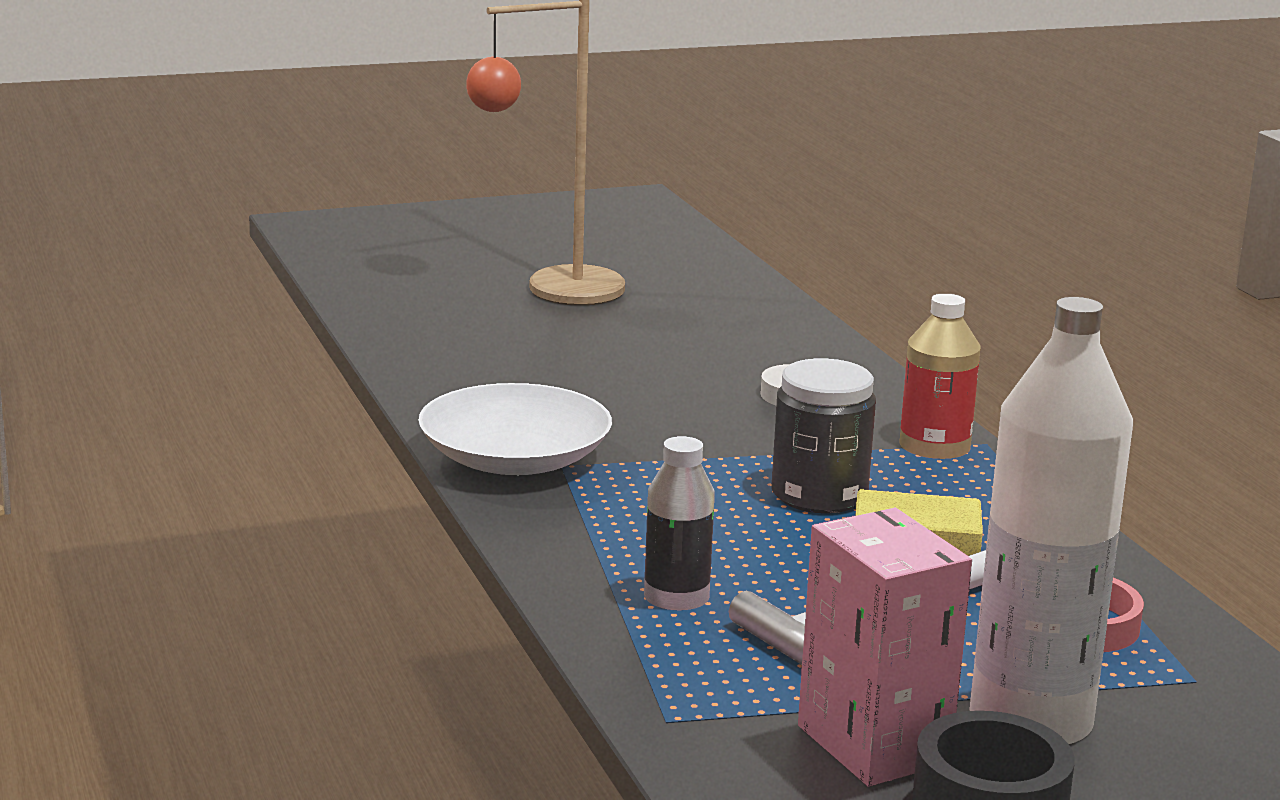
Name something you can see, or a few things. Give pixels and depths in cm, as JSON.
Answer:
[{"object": "jar", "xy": [823, 435], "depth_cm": 179.3}, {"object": "box", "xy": [881, 639], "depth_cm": 138.4}]

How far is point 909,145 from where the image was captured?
18.142 ft

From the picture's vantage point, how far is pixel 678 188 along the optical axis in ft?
16.711

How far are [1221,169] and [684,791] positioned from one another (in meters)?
4.337

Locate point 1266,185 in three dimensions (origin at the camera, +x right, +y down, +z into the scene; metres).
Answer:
(1.295, -0.443, 4.400)

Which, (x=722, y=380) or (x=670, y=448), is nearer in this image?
(x=670, y=448)

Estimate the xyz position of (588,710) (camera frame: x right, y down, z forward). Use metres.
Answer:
(-0.037, 0.220, 1.510)

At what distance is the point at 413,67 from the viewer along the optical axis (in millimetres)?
6146

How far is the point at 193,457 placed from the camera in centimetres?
353.6

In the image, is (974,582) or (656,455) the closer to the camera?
(974,582)

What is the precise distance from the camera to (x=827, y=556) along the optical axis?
1.426 m

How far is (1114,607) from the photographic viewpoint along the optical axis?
65.85 inches

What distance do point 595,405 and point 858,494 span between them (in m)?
0.279

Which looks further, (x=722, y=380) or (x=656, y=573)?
(x=722, y=380)

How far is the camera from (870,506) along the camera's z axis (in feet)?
5.810

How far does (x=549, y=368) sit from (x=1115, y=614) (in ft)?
2.227

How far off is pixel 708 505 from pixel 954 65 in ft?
16.321

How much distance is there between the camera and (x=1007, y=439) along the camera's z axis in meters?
1.426
